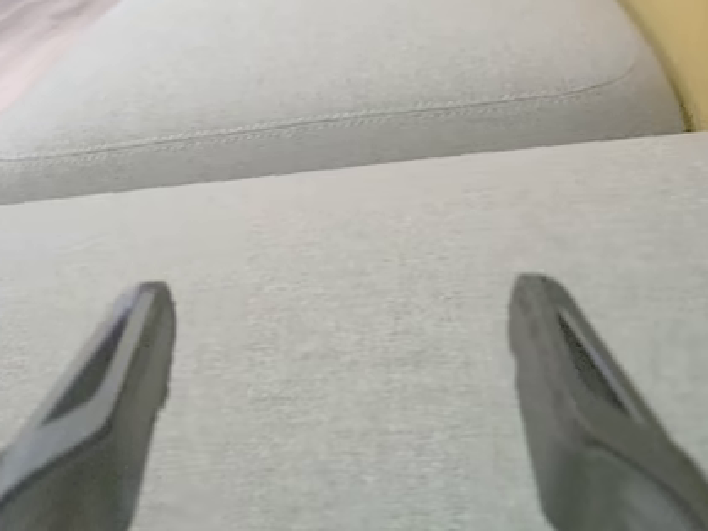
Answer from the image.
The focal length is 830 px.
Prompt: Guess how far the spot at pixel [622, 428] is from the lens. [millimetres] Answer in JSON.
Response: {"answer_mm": 82}

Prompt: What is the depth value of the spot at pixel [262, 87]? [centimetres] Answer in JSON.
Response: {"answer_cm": 62.0}

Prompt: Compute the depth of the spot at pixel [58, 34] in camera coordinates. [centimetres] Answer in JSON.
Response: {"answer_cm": 231.6}

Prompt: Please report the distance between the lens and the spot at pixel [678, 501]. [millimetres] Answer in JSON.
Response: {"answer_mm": 73}

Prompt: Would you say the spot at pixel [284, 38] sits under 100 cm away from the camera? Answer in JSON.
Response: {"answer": true}

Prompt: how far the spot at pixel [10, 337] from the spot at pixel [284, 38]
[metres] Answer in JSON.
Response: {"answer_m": 0.417}

